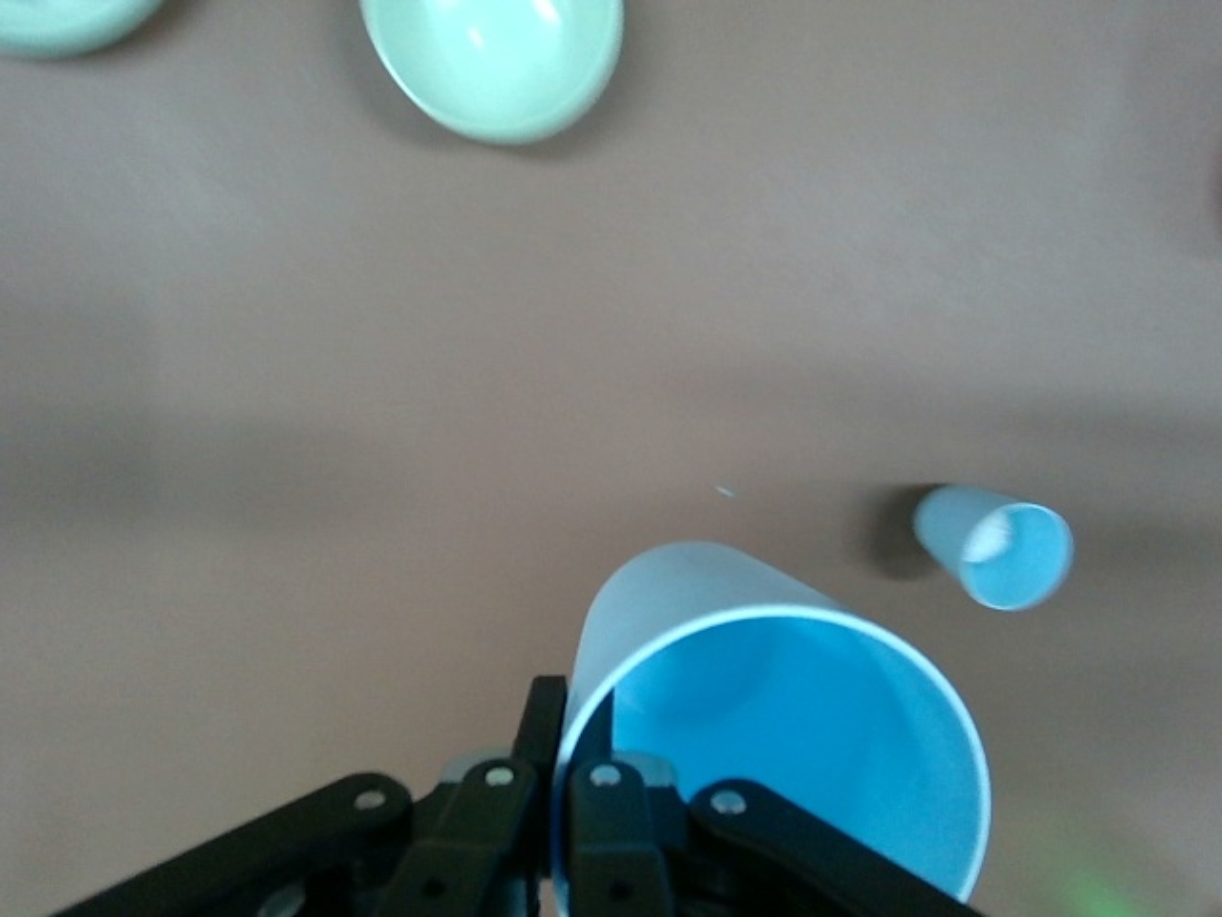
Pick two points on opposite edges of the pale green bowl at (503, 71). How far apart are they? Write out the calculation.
Actual size ≈ 12.1 cm
Edge pixels: (390, 71), (611, 71)
Size in pixels = 611 − 390 = 221 px
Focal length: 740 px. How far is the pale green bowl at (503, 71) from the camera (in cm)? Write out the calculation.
Distance = focal length × actual size ÷ size in pixels = 740 × 12.1 ÷ 221 = 40.5 cm
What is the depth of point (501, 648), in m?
0.552
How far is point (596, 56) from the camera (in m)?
0.413
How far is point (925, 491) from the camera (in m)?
0.565
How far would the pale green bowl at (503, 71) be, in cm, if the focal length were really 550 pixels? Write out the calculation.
Distance = focal length × actual size ÷ size in pixels = 550 × 12.1 ÷ 221 = 30.1 cm
